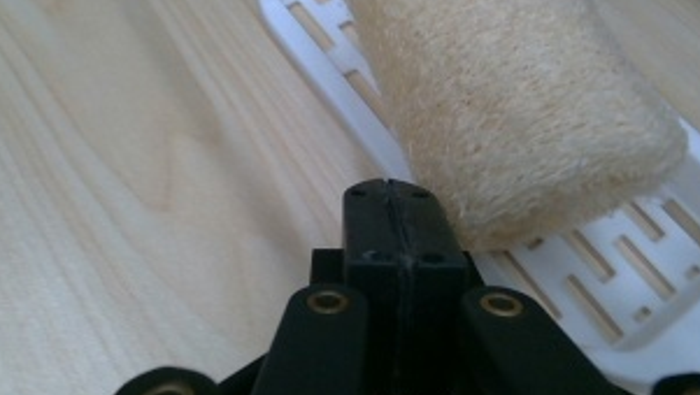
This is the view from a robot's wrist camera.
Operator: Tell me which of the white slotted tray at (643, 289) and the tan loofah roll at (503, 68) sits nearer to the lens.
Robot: tan loofah roll
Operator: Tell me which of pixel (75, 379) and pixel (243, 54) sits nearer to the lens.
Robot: pixel (75, 379)
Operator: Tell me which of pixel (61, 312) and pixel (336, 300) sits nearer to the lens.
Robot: pixel (336, 300)
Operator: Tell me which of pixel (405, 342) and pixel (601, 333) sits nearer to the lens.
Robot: pixel (405, 342)
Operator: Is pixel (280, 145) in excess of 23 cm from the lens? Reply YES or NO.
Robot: NO.
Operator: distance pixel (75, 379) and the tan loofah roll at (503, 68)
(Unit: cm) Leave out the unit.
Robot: 11.6
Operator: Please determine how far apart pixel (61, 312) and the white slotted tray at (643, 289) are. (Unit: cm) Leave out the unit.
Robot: 14.2
